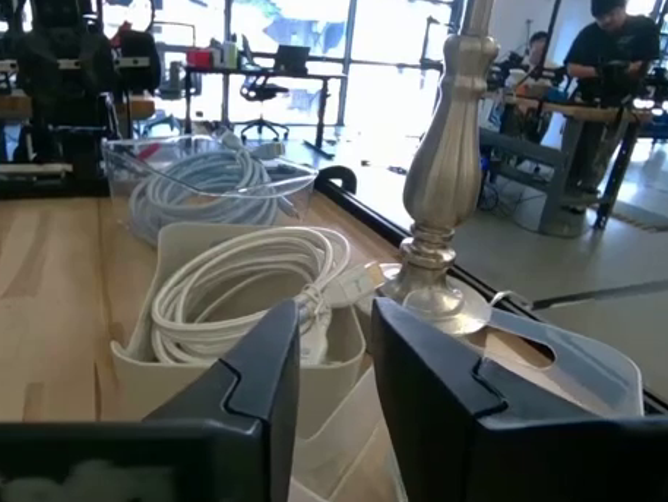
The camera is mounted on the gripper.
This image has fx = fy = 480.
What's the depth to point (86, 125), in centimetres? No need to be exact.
Estimated at 64 cm.
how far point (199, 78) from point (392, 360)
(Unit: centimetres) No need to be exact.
Somewhere around 470 cm.
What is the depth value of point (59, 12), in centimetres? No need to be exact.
Somewhere near 47 cm.
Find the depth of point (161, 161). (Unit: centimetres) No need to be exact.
I'd estimate 60 cm.
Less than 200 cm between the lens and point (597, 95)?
nope
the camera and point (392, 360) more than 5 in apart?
nope
